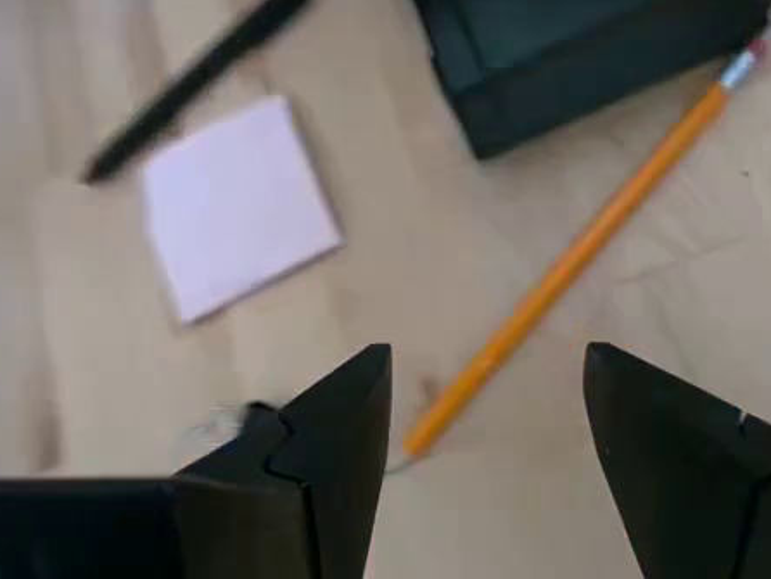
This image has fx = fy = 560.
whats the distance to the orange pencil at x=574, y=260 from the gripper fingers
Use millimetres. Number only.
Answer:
90
